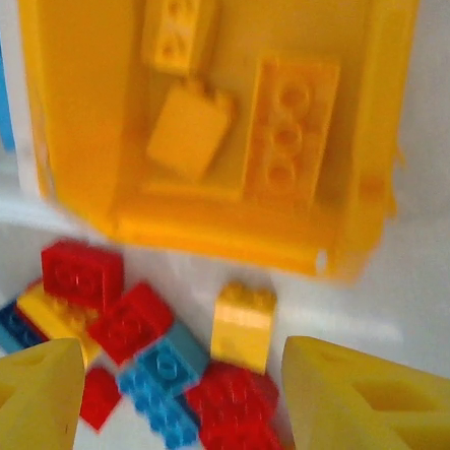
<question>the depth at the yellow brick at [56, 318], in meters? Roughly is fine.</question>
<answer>0.25</answer>
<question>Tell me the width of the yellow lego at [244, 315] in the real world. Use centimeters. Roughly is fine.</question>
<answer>3</answer>
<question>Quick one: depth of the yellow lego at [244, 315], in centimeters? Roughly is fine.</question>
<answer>21</answer>
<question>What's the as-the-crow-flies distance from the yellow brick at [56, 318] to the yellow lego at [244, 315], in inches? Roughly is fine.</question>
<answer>5</answer>
